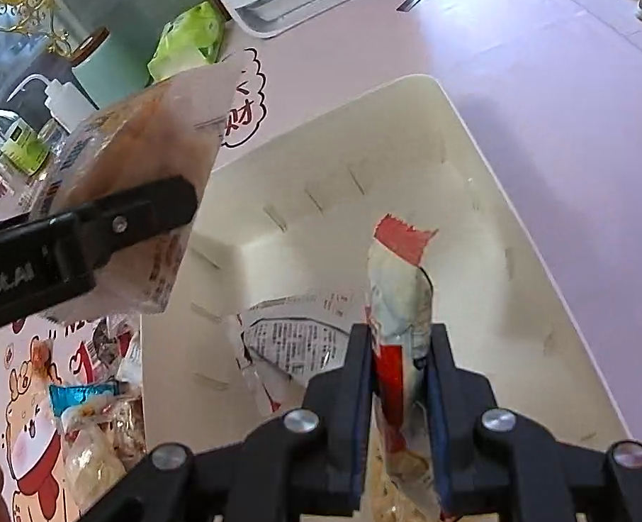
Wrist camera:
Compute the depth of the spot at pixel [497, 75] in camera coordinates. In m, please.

0.351 meters

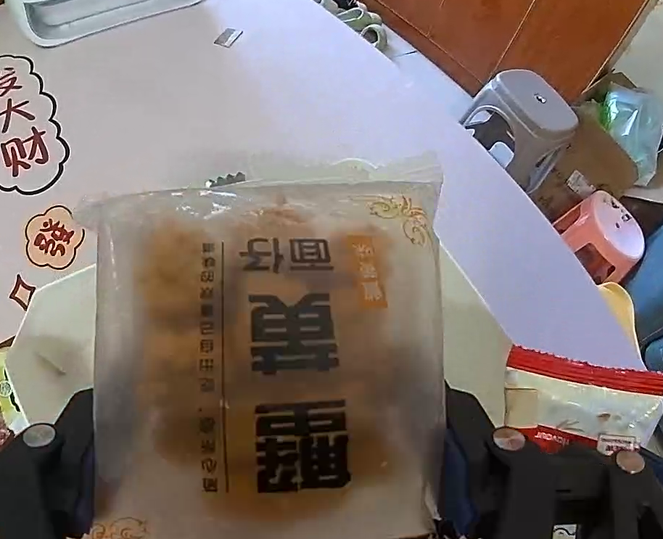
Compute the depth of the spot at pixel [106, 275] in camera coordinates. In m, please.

0.083 meters

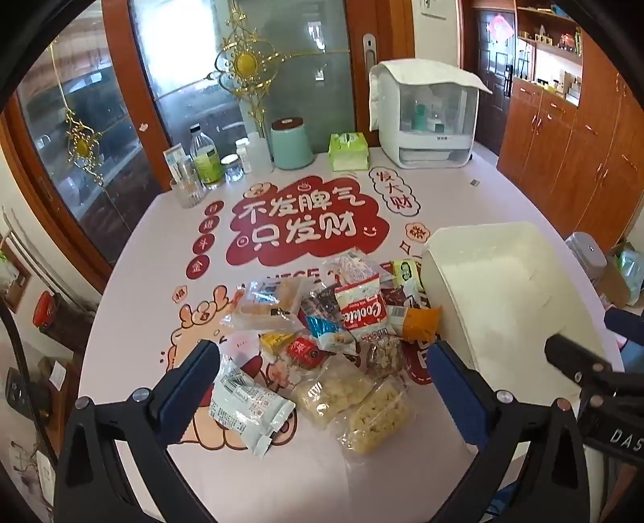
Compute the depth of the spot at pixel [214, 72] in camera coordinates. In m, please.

0.472 meters

